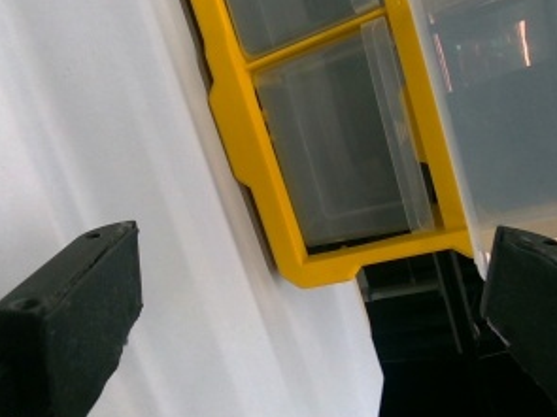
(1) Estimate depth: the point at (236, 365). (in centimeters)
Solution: roughly 20.3 centimeters
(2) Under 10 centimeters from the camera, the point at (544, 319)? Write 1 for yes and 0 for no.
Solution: 1
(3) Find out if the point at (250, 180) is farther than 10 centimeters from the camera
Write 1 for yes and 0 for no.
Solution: 1
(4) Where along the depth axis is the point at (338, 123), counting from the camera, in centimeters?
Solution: roughly 23.4 centimeters
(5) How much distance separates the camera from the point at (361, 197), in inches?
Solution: roughly 9.5 inches
